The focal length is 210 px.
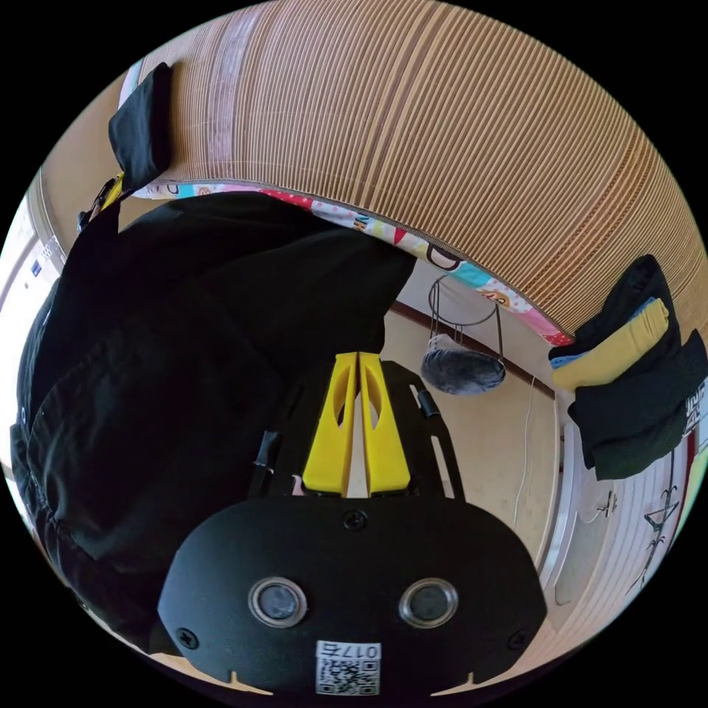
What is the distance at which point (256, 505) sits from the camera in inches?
1.79

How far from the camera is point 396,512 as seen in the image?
0.149ft

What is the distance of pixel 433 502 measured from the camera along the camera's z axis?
0.155 feet

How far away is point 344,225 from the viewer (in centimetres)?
44.5

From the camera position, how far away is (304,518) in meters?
0.044

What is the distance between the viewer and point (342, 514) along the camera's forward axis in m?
0.045

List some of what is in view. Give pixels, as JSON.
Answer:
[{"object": "woven mat", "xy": [442, 133]}]

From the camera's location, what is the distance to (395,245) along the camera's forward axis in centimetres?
45.3

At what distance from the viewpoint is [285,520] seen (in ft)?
0.141
